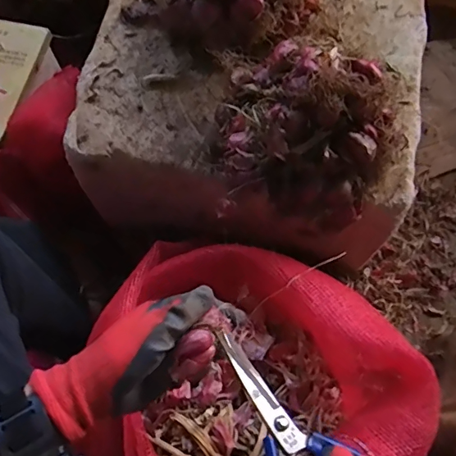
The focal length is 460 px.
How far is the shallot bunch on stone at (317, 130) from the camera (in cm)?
50.9
